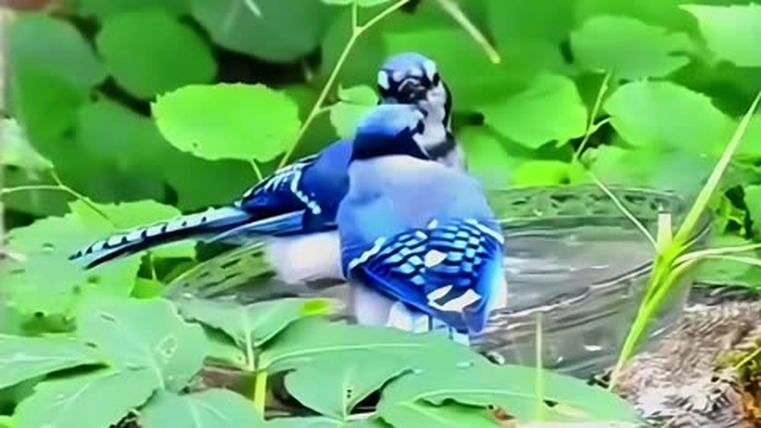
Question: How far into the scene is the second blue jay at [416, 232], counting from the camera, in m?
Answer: 1.26 m, roughly.

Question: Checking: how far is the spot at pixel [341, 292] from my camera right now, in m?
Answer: Approximately 1.29 m.

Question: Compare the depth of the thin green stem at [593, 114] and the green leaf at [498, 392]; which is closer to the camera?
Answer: Going with the green leaf.

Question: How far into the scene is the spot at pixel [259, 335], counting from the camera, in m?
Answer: Roughly 1.18 m from the viewpoint.

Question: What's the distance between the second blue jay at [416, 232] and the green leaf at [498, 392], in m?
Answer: About 0.16 m apart.

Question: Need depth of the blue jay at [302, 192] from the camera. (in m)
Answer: Looks like 1.30 m.

